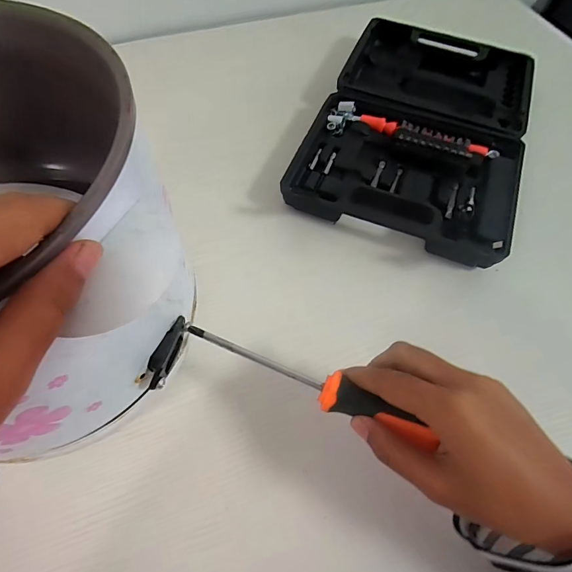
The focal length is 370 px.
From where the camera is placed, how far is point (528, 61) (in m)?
0.478

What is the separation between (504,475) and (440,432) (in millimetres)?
30

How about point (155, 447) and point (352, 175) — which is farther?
point (352, 175)

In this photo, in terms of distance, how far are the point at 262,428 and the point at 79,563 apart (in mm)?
140

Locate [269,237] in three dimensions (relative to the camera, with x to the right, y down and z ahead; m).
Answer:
(-0.016, -0.047, 0.362)

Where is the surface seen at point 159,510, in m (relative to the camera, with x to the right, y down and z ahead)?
(-0.085, 0.150, 0.241)

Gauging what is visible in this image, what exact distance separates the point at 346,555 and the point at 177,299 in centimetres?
19.5

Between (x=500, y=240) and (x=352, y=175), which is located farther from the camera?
(x=352, y=175)

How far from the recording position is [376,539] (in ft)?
0.779

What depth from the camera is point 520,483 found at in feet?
0.548

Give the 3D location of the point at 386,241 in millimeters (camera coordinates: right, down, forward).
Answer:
(96, -43, 362)

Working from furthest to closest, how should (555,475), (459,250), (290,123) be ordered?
(290,123) → (459,250) → (555,475)

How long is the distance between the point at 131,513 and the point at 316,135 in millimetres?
379

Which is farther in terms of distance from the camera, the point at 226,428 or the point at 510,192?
the point at 510,192

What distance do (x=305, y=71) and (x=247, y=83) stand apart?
8.2cm

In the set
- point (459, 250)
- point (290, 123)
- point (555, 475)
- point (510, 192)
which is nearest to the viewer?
point (555, 475)

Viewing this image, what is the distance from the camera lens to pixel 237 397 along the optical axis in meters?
0.277

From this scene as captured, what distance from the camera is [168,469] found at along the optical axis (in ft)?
0.825

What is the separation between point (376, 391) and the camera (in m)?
0.207

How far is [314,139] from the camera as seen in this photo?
40.2 centimetres

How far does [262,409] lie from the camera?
271 mm

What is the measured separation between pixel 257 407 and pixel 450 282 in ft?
0.713

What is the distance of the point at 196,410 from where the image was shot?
0.895 feet
